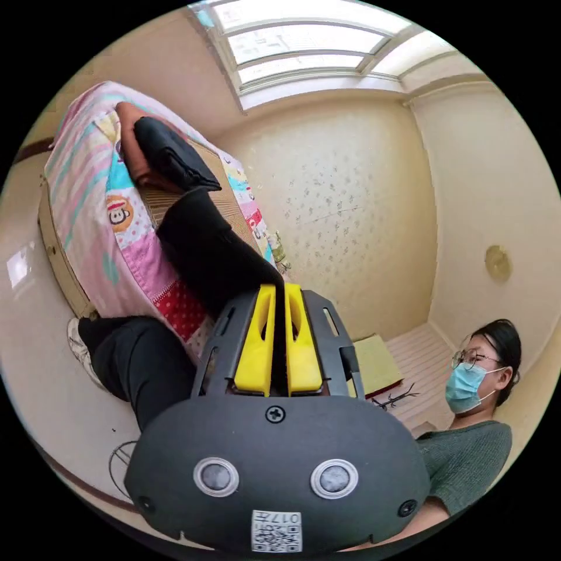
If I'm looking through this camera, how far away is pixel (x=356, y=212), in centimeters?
212.3

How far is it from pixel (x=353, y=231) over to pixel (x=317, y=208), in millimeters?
651

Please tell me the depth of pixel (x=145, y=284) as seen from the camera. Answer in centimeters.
31.5

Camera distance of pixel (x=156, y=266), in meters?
0.349

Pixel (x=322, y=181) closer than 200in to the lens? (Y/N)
Y.

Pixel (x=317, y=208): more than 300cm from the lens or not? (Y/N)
N.

